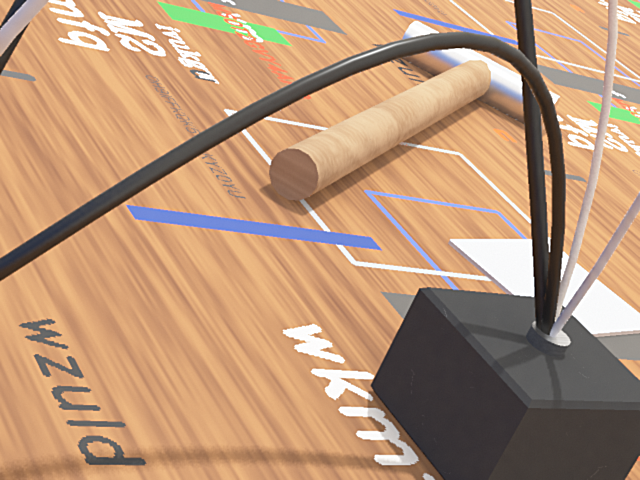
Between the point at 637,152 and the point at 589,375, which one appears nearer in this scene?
the point at 589,375

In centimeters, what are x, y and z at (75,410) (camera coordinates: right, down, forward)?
(-7.6, 5.3, 42.7)

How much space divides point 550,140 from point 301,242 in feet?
0.613

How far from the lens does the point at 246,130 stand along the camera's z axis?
697 mm

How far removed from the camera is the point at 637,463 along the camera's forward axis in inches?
21.62

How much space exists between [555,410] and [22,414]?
0.567 feet

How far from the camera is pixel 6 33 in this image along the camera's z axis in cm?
28.5

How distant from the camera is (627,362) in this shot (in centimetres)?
63.4

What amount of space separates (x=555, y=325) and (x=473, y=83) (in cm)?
40.4

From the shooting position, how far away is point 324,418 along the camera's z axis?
0.483 meters

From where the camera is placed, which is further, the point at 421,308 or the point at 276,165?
the point at 276,165

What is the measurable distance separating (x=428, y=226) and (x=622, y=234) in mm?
232

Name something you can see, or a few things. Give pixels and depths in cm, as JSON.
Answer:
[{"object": "hammer", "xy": [398, 118], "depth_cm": 73.6}]

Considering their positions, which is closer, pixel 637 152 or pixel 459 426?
pixel 459 426

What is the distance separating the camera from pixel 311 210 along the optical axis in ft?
2.102

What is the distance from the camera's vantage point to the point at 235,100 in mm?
729

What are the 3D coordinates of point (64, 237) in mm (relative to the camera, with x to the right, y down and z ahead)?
(-60, -1, 324)

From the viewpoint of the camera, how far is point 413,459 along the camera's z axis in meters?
0.483
